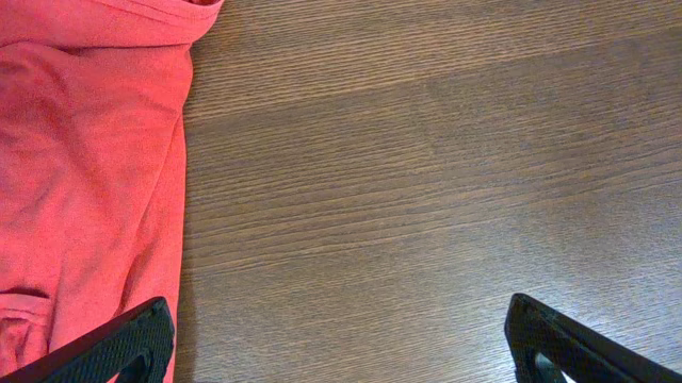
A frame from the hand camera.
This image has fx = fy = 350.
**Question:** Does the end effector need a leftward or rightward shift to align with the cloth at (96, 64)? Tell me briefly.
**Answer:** To bring the tool in line with the cloth at (96, 64), nudge it left.

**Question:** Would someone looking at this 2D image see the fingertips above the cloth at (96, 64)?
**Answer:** No.

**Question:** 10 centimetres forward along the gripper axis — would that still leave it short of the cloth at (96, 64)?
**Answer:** Yes.

